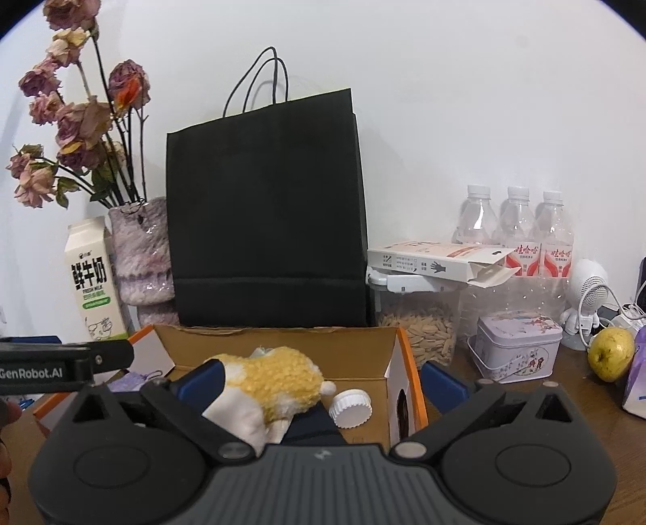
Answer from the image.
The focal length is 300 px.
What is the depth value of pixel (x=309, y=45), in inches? around 13.2 in
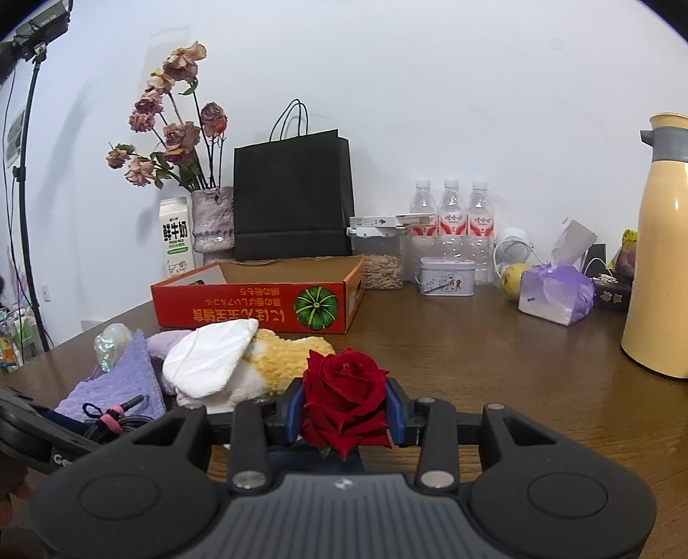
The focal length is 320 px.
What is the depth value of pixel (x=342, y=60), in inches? around 23.1 in
